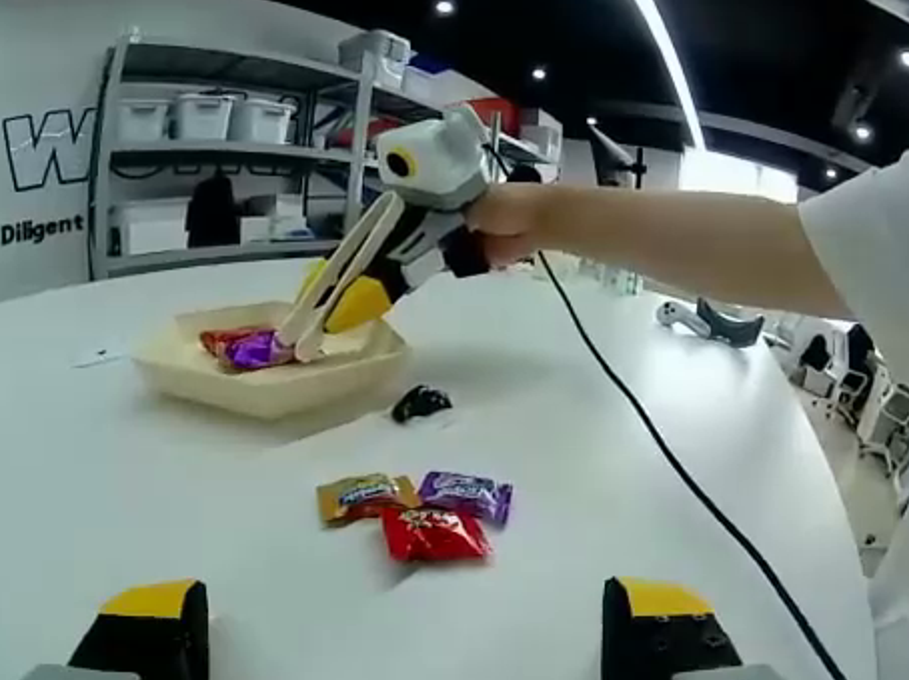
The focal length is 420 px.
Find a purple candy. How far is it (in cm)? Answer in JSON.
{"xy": [481, 499], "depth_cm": 18.8}
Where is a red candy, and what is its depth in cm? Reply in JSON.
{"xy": [419, 535], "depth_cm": 15.9}
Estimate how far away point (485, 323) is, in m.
0.561
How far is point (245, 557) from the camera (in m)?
0.151
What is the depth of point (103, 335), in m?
0.392
